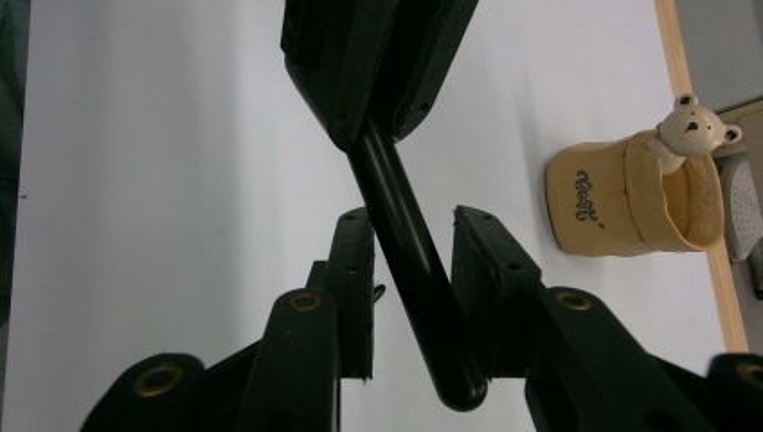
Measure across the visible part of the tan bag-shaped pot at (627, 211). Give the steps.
Actual span ≈ 7.1 cm
Opposite edges: (630, 138), (637, 255)
Span in the image = √((637 − 630)² + (255 − 138)²) = 117 px
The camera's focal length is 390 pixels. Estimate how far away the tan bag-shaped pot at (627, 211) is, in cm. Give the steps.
Depth = focal length × actual span / span in the image = 390 × 7.1 / 117 = 23.7 cm
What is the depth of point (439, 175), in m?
0.242
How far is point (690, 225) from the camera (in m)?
0.250
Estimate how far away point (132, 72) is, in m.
0.172
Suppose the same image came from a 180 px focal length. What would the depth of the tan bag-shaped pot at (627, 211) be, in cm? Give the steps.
Depth = focal length × actual span / span in the image = 180 × 7.1 / 117 = 10.9 cm
